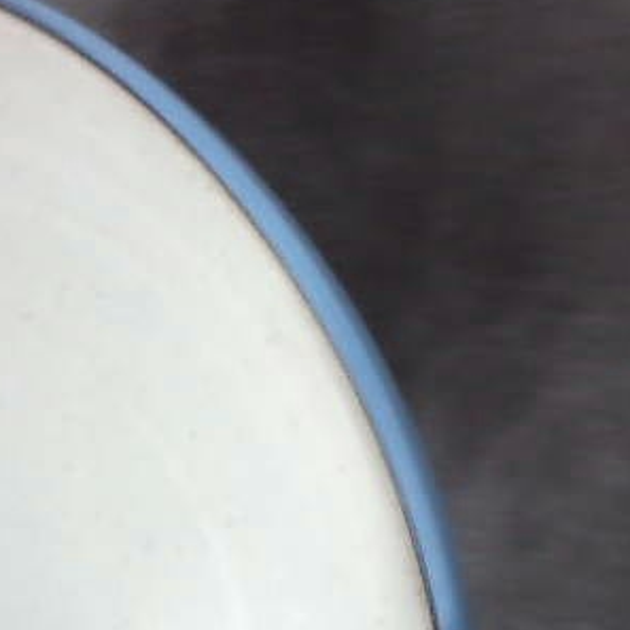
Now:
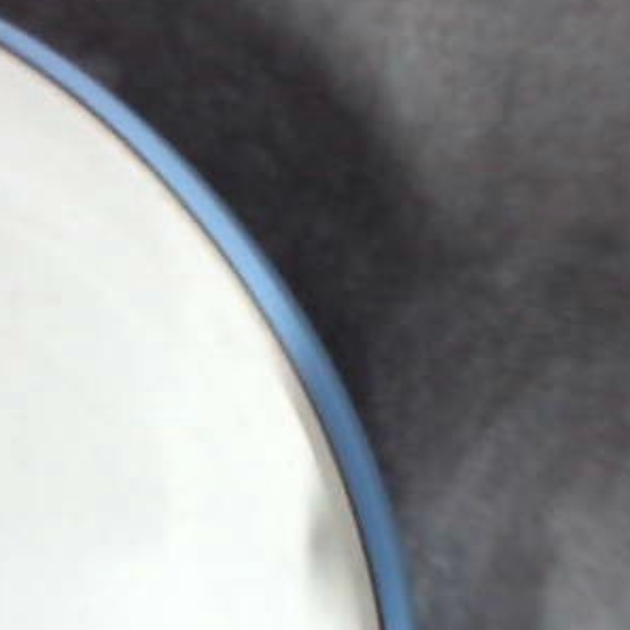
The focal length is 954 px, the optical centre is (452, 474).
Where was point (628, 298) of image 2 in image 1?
[600, 338]
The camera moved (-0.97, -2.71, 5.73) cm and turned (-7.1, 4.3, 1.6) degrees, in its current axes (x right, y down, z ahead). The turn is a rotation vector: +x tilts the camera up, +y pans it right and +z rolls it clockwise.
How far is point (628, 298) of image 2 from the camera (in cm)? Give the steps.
Match in image 1: (600, 338)
Lens distortion: small
Without the rotation = (600, 338) rotated by (7.1, -4.3, -1.6) degrees = (525, 213)
Disparity in x = 525 - 628 = -103 px
Pixels from centre = 525 - 452 = 73 px
Depth = (focal length · move right - pixels from centre · move ahead) / disparity = (954 · (-0.97) - 73 · 5.73) / (-103) = (-925.38 - 418.29) / (-103) = -1343.67 / (-103) = 13.0 cm
